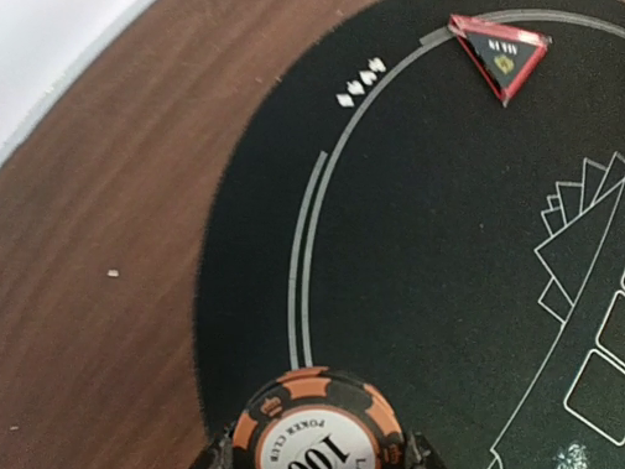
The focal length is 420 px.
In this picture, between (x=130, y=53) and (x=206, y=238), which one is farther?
(x=130, y=53)

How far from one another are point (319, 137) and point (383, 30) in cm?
9.1

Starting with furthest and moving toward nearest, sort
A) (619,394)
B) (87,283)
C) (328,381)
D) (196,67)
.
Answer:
1. (196,67)
2. (87,283)
3. (619,394)
4. (328,381)

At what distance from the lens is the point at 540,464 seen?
15.3 cm

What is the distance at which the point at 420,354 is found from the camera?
17.6 centimetres

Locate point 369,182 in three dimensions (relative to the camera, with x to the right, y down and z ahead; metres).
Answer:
(0.028, -0.026, 0.205)

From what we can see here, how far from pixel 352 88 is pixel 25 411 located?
260 millimetres

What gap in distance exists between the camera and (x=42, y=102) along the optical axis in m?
0.252

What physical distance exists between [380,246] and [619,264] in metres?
0.132

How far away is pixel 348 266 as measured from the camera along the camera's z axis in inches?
7.53

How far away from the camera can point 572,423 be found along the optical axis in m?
0.157

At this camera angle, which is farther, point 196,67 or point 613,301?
point 196,67

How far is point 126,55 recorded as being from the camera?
0.838 feet

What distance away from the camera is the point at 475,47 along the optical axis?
0.728ft

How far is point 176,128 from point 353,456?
0.664 feet

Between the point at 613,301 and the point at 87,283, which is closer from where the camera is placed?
the point at 613,301

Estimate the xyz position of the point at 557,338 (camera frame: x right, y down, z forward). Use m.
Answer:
(0.117, 0.049, 0.171)

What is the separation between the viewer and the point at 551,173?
199 mm

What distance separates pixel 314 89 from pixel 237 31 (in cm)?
7.8

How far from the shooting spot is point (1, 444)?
0.566ft

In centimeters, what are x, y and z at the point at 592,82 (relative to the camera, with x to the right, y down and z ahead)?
(18.3, -10.0, 21.8)

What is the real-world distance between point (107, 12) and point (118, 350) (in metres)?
0.255

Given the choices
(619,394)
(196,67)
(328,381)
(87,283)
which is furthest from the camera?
(196,67)
